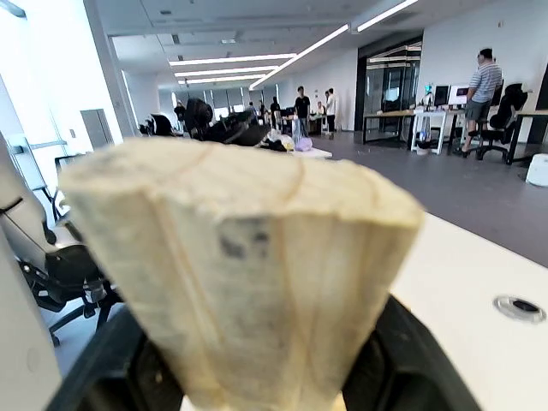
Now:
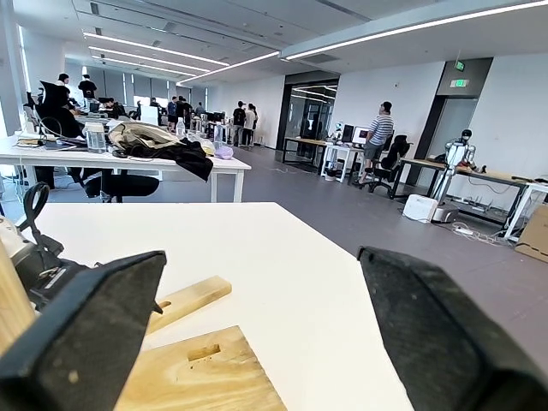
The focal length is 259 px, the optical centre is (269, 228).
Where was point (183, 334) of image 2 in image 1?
hidden
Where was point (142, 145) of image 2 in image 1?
hidden
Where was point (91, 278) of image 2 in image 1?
on the gripper
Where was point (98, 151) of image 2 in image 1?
hidden
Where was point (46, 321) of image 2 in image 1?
on the gripper
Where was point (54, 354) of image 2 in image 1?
on the gripper
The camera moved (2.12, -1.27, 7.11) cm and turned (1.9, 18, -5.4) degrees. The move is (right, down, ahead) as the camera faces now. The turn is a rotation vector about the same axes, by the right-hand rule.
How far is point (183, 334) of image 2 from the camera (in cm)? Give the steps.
Match in image 1: hidden, so can't triangulate
Depth by eye ≈ 32.7 cm
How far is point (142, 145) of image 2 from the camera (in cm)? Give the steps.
Match in image 1: hidden, so can't triangulate
Depth by eye ≈ 128.8 cm
